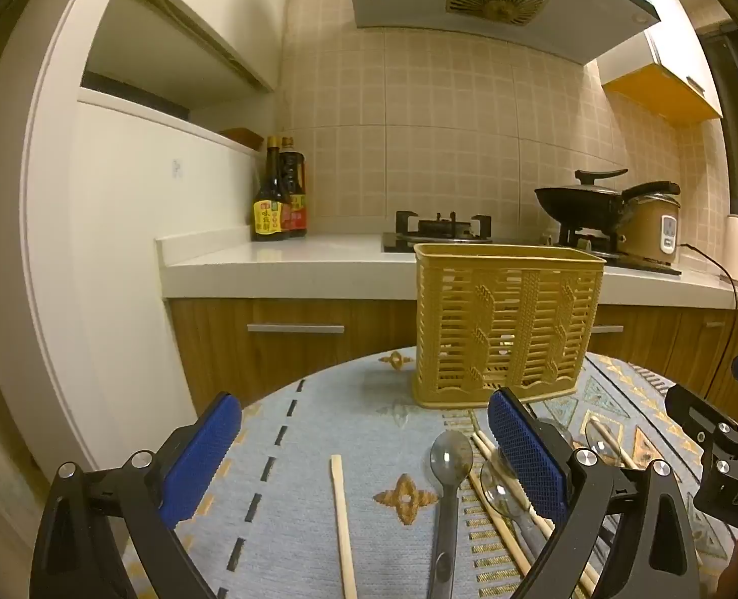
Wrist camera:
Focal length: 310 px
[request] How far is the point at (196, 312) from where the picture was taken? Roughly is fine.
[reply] 17 inches
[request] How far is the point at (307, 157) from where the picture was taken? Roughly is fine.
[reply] 35 inches
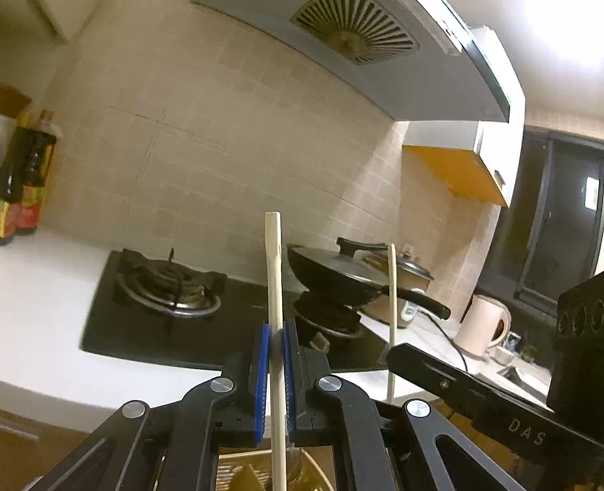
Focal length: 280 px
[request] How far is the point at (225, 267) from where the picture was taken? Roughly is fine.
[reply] 33 inches
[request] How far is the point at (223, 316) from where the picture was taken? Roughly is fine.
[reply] 20 inches
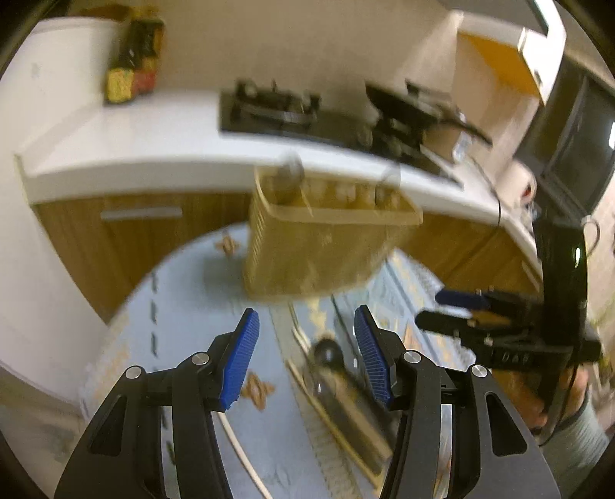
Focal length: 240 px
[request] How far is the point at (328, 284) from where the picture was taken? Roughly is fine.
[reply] 11 inches
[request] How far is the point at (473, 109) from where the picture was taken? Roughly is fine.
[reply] 36 inches
